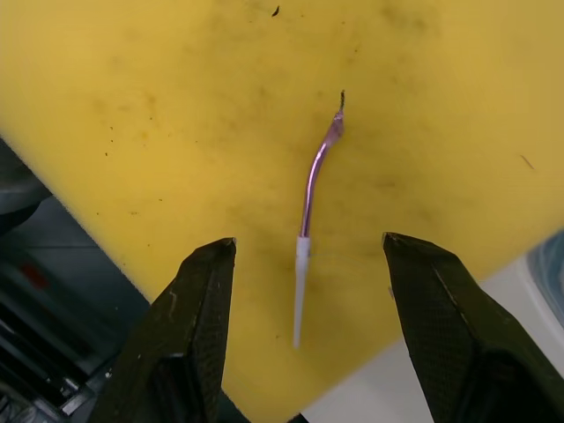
How far does the camera sit from the surface at column 456, row 300?
(A) 12 centimeters
(B) 7 centimeters
B
Say whether the surface at column 334, row 287 is located less than 20 centimeters from the camera that shot this.
(A) Yes
(B) No
A
What distance separates the surface at column 334, row 287 from the surface at column 40, row 113?
(A) 6 centimeters
(B) 12 centimeters
B
The surface at column 192, row 206 is how far from the camera?
(A) 12 centimeters
(B) 21 centimeters
A
